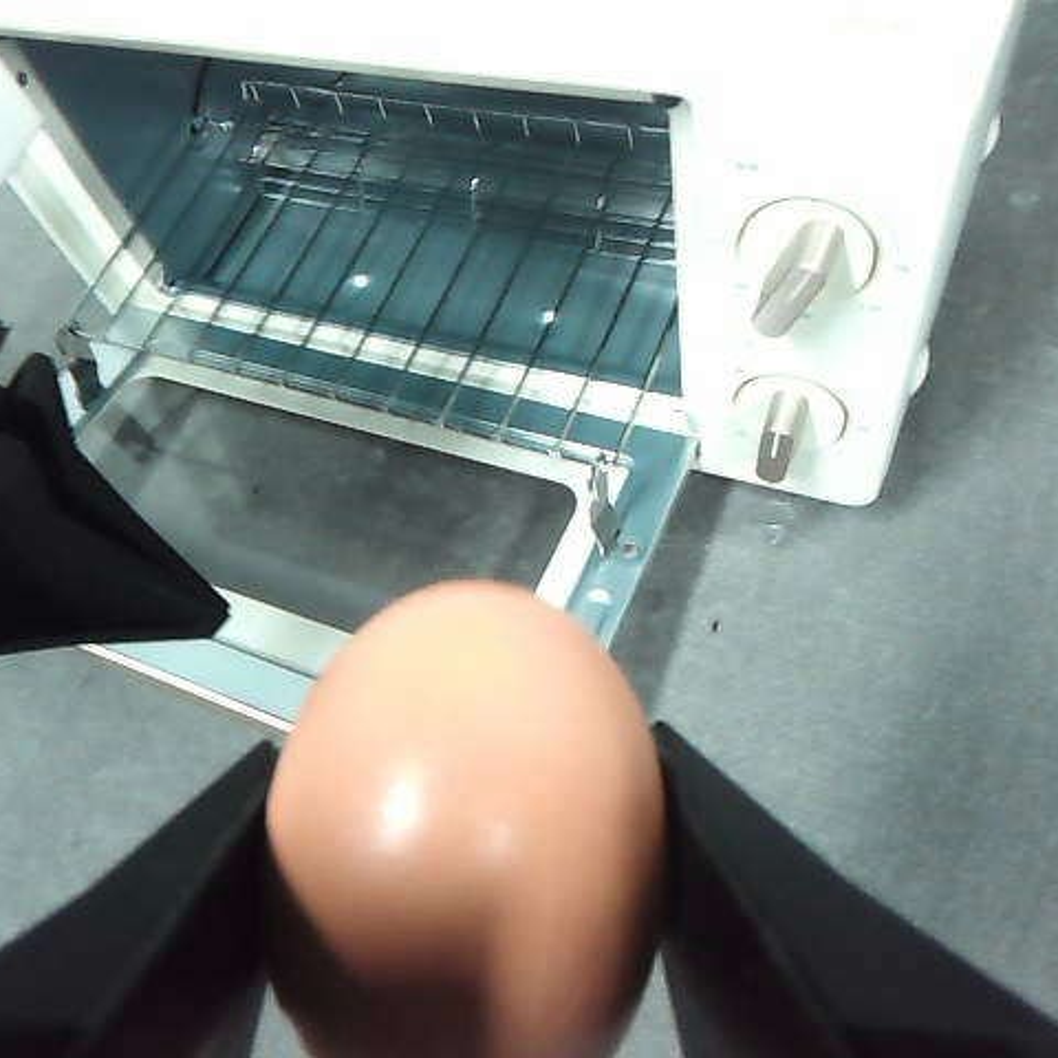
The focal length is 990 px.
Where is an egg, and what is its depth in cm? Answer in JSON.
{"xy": [468, 805], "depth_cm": 8.8}
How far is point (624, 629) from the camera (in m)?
0.39
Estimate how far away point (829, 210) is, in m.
0.26
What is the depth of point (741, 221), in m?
0.27
